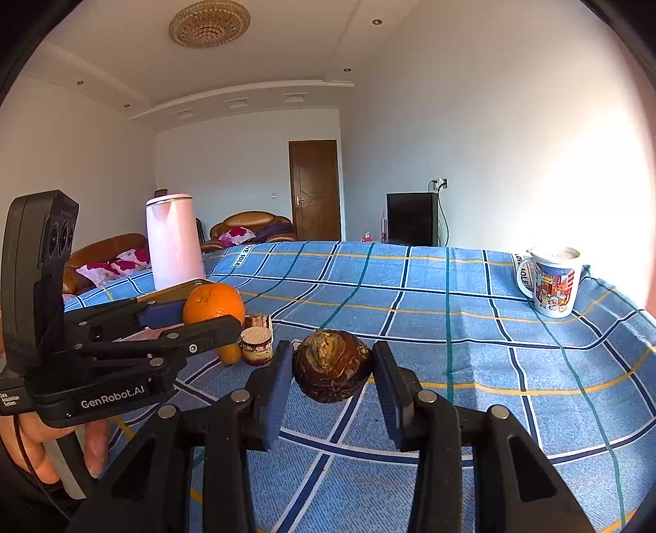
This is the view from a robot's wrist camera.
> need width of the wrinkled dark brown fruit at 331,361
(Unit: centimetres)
Close to 3.4 cm.
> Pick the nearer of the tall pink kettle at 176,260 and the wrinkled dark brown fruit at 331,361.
The wrinkled dark brown fruit is closest.
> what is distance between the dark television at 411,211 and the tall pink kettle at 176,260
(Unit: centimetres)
169.1 cm or so.
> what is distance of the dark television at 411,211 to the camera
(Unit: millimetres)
Roughly 1797 mm.
